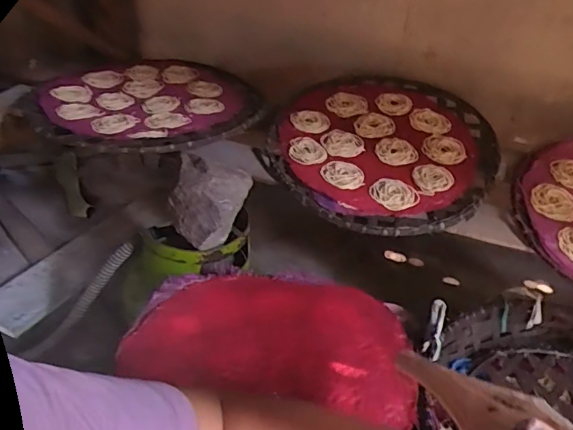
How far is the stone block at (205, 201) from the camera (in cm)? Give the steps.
Endpoints: (219, 163), (193, 246)
Actual span: about 13.7 cm
Span in pixels = sqrt((219 - 193)^2 + (246 - 163)^2) = 87 px
Focal length: about 500 px
Distance = focal length * actual span / span in pixels = 500 * 13.7 / 87 = 78.7 cm
